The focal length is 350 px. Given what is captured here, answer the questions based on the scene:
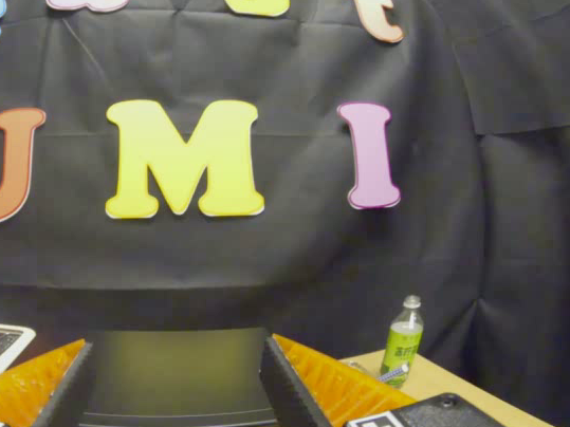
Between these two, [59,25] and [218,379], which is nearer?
[218,379]

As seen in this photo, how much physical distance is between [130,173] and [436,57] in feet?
4.046

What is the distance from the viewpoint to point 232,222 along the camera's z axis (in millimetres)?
810

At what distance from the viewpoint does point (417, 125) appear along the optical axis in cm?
108.1

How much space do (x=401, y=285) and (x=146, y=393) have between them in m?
0.854

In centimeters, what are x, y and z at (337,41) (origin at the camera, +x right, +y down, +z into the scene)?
(22.2, -65.1, 103.8)

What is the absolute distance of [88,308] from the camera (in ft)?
2.177

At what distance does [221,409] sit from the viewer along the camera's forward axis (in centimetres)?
28.2

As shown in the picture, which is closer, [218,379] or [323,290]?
[218,379]

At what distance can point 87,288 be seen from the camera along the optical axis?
0.667 m

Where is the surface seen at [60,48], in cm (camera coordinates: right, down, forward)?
(-57.4, -54.6, 70.8)

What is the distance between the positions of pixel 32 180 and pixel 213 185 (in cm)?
43.7

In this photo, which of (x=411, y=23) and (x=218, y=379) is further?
(x=411, y=23)

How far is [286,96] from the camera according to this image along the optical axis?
0.936 metres

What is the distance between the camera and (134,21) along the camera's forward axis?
795 mm

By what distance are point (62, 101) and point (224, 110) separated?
42.3 cm

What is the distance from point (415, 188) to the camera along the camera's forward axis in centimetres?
103.8
